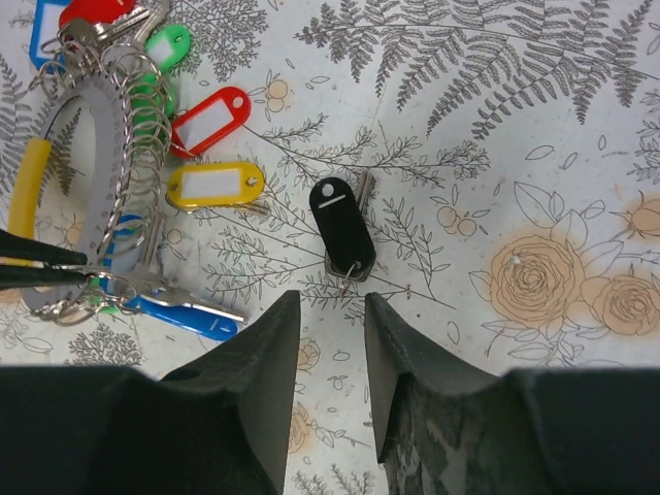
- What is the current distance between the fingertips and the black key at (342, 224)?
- ~5.4cm
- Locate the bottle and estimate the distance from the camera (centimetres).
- This photo doesn't show any bottle.
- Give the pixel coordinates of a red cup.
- There isn't a red cup in this view.
